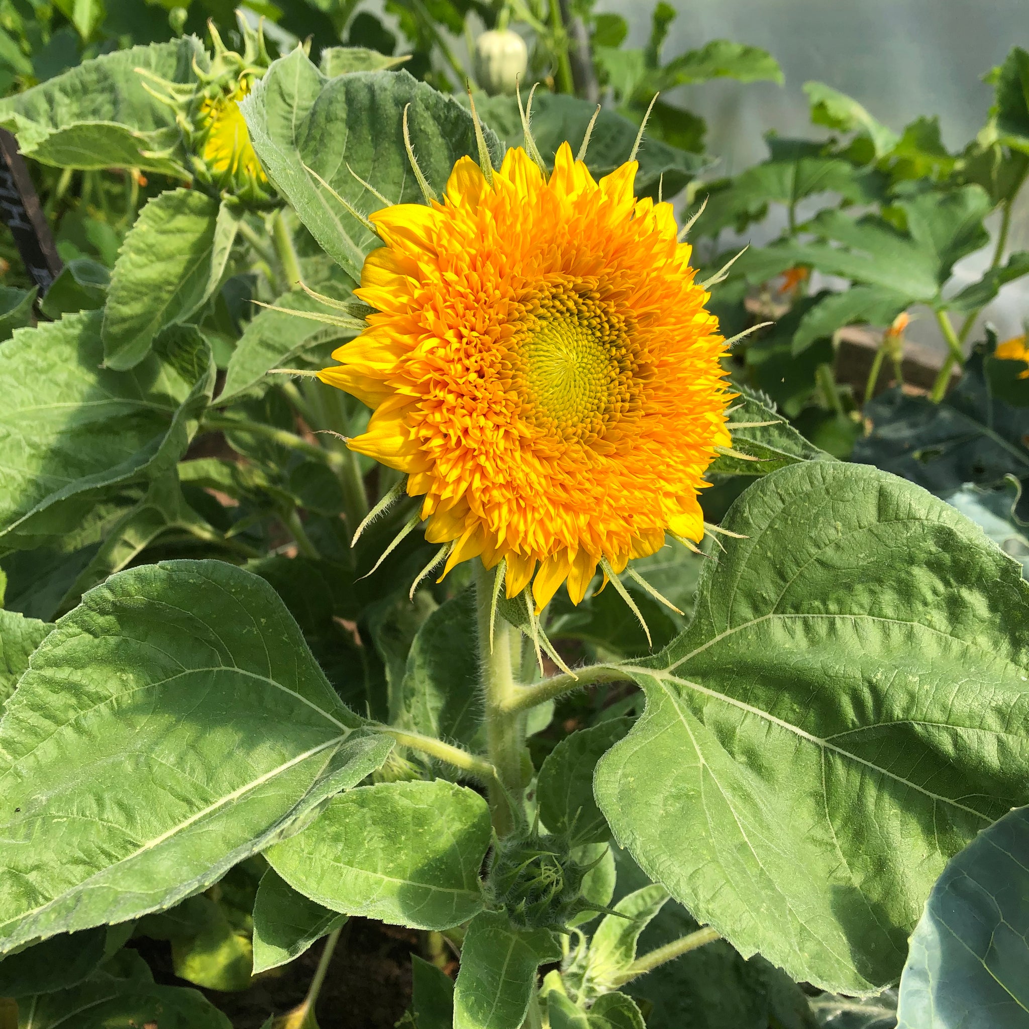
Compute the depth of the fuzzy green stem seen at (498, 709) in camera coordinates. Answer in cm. 51.9 cm.
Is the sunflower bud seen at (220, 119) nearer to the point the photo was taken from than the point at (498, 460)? Nope.
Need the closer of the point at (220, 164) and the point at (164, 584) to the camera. The point at (164, 584).
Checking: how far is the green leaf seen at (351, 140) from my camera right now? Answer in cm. 48.7 cm.
